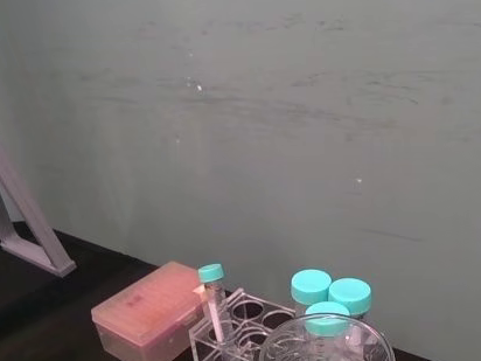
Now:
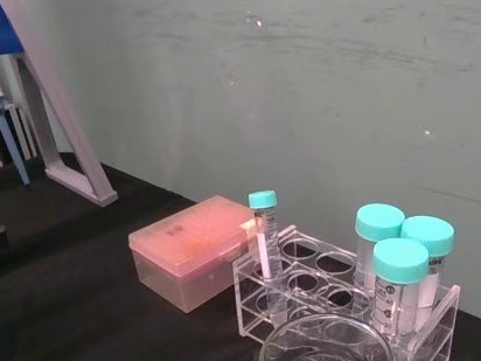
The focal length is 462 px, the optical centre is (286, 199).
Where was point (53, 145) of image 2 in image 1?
[6, 219]
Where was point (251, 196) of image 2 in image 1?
[201, 271]
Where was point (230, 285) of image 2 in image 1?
[188, 347]
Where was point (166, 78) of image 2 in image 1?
[114, 139]
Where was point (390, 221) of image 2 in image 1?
[319, 285]
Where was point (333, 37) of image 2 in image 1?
[268, 100]
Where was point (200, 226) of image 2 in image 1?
[157, 294]
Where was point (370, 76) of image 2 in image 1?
[304, 133]
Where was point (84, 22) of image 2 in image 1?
[28, 87]
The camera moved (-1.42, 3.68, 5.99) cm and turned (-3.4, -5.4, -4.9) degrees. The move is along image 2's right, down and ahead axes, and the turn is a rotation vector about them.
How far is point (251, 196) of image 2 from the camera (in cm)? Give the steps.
In image 1: (201, 271)
Lens distortion: small
With the camera's turn undone = (201, 271) rotated by (3.4, 5.4, 4.9) degrees = (241, 237)
Shift in y = 237 − 196 = 41 px
Pixels from centre = 237 − 199 = 38 px
Depth = (focal length × move down − pixels from centre × move ahead) ÷ shift = (462 × 3.68 − 38 × 5.99) ÷ 41 = (1700.16 − 227.62) ÷ 41 = 1472.54 ÷ 41 = 35.9 cm
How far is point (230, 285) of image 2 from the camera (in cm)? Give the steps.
In image 1: (188, 347)
Lens distortion: small
With the camera's turn undone = (188, 347) rotated by (3.4, 5.4, 4.9) degrees = (223, 308)
Shift in y = 308 − 285 = 23 px
Pixels from centre = 308 − 199 = 109 px
Depth = (focal length × move down − pixels from centre × move ahead) ÷ shift = (462 × 3.68 − 109 × 5.99) ÷ 23 = (1700.16 − 652.91) ÷ 23 = 1047.25 ÷ 23 = 45.5 cm
